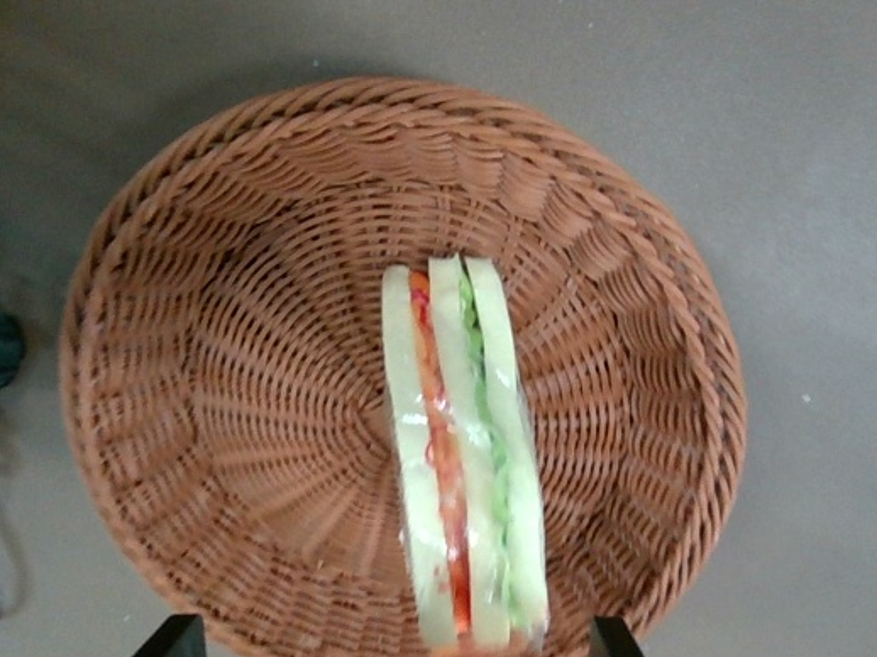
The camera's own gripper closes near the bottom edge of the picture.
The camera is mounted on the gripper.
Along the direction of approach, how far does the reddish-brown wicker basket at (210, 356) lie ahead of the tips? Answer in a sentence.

The forward distance from the fingertips along the tool axis to the reddish-brown wicker basket at (210, 356) is 16.5 cm.

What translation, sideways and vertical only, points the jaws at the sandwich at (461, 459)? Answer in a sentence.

The lateral and vertical move bringing the gripper in line with the sandwich at (461, 459) is 1.6 cm right and 2.4 cm up.

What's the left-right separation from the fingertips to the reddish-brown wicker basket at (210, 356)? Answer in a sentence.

The left/right gap between the gripper fingers and the reddish-brown wicker basket at (210, 356) measures 10.3 cm left.

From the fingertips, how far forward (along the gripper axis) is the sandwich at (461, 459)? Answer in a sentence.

Measured along the approach axis, the fingertips are short of the sandwich at (461, 459) by 7.9 cm.

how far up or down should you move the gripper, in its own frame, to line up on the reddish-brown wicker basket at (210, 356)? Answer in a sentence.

In the end effector frame, the vertical misalignment between the approach axis and the reddish-brown wicker basket at (210, 356) is 5.4 cm up.

